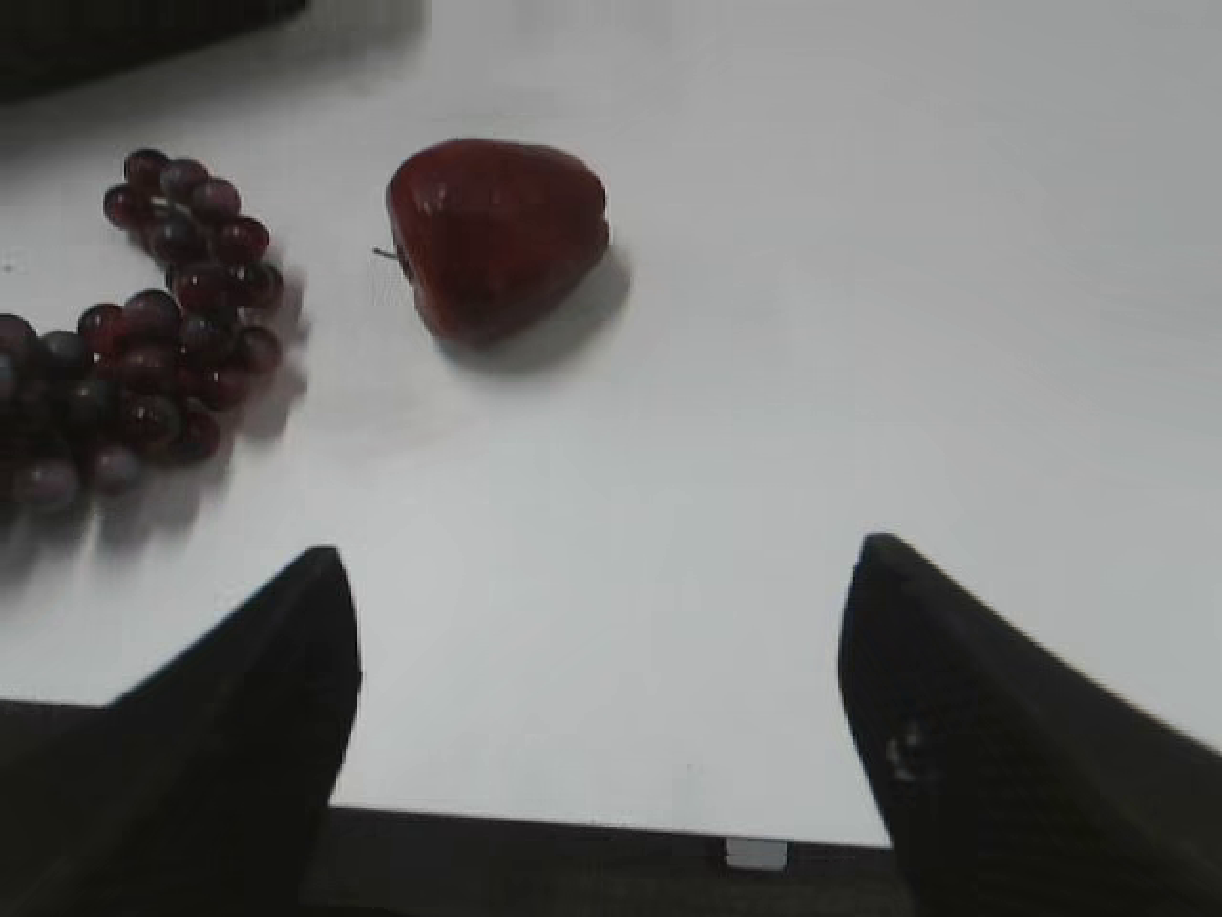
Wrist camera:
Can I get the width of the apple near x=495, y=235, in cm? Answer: 7.7 cm
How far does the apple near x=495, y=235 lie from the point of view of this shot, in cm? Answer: 31.3 cm
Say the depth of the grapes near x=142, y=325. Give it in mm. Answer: 314 mm
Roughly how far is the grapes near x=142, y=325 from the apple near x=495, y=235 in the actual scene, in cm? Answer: 12.1 cm
